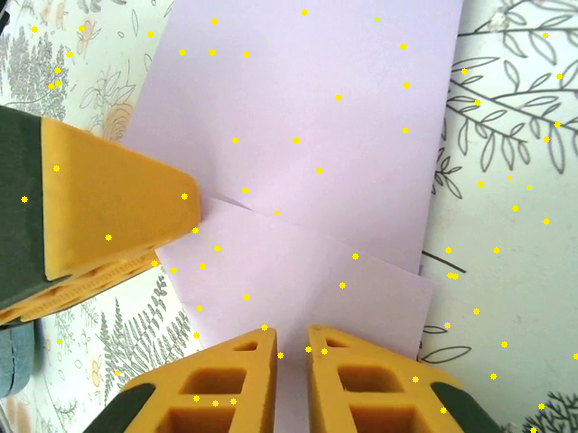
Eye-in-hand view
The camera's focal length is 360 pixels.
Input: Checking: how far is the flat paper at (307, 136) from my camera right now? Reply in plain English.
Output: The image puts the flat paper at (307, 136) at a depth of 97 mm.
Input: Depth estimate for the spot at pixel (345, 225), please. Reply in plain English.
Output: From where the picture was taken, the spot at pixel (345, 225) is about 89 mm away.
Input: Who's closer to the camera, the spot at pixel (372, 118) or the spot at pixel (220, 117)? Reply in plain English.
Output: Of the spot at pixel (372, 118) and the spot at pixel (220, 117), the one in front from the camera's view is the spot at pixel (372, 118).
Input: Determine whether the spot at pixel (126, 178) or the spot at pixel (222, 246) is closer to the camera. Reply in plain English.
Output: Of the spot at pixel (126, 178) and the spot at pixel (222, 246), nearest the camera position is the spot at pixel (126, 178).
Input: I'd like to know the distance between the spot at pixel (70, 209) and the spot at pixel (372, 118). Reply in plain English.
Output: The spot at pixel (70, 209) and the spot at pixel (372, 118) are 70 mm apart.
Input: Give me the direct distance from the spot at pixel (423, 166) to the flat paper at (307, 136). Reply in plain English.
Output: The distance separating the spot at pixel (423, 166) and the flat paper at (307, 136) is roughly 33 mm.
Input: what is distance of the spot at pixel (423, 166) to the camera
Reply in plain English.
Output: The distance between the lens and the spot at pixel (423, 166) is 77 mm.
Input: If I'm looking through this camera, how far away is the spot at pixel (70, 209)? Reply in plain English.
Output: The spot at pixel (70, 209) has a depth from the camera of 74 mm.
